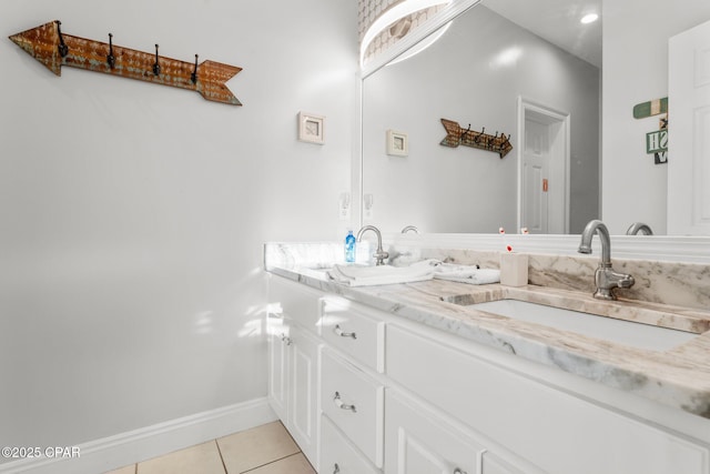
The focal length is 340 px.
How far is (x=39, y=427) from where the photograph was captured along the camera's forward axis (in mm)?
1331

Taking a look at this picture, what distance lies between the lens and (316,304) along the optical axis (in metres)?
1.23

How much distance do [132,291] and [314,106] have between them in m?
1.31

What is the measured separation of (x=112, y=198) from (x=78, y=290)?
396mm

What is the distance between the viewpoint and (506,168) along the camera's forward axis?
135 centimetres

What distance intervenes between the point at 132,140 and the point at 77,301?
0.70 m

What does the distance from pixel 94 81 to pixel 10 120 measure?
0.32 metres

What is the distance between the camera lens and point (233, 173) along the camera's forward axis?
1.71 metres

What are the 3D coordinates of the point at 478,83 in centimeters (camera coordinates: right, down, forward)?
(52, -64, 145)

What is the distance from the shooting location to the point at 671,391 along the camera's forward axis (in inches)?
15.1

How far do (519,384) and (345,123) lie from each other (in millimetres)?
1794

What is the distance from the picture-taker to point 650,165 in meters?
0.92

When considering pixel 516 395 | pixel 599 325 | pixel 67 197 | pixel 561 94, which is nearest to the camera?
pixel 516 395

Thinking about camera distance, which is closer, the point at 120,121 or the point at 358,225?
the point at 120,121

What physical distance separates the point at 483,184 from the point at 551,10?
0.63m

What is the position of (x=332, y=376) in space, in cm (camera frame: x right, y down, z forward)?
(-7, 45, 111)

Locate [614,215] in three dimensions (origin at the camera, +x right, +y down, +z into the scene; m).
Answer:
(0.76, -0.06, 1.01)

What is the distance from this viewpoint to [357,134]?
2068mm

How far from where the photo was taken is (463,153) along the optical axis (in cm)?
154

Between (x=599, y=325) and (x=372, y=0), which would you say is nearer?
(x=599, y=325)

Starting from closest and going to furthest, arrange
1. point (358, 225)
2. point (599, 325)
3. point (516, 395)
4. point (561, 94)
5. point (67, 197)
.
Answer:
1. point (516, 395)
2. point (599, 325)
3. point (561, 94)
4. point (67, 197)
5. point (358, 225)

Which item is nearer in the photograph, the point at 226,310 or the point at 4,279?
the point at 4,279

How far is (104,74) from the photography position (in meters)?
1.44
